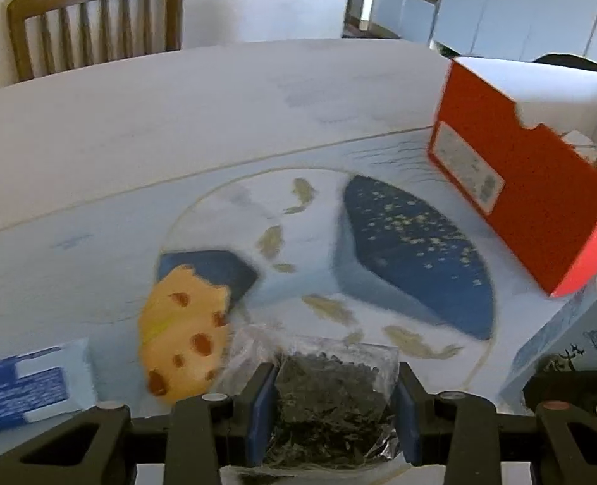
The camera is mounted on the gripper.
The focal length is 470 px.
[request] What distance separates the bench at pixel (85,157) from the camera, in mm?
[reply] 419 mm
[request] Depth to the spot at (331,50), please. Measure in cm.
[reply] 67.3 cm
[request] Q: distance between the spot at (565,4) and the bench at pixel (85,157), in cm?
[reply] 223.9 cm
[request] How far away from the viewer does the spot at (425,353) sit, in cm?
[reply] 29.2 cm
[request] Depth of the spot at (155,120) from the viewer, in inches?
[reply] 18.8 in
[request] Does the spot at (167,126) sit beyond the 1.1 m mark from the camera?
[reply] no
